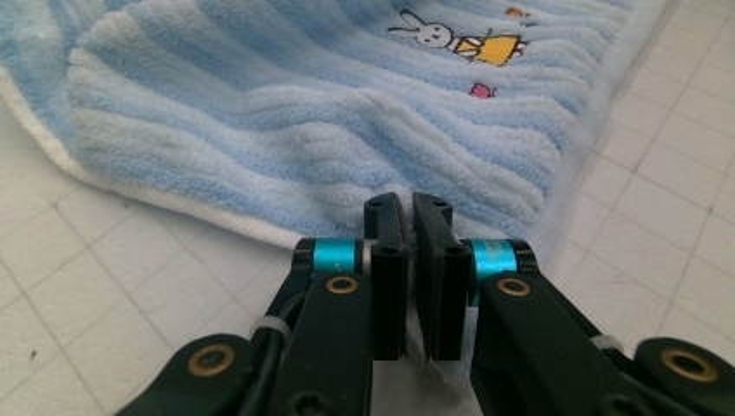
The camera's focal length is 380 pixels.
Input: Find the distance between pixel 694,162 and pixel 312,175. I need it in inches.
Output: 5.3
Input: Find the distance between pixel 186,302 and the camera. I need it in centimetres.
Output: 10.8
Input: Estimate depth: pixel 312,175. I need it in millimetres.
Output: 110
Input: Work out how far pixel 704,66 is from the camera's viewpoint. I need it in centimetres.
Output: 16.0
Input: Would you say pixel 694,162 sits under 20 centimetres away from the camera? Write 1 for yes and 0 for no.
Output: 1
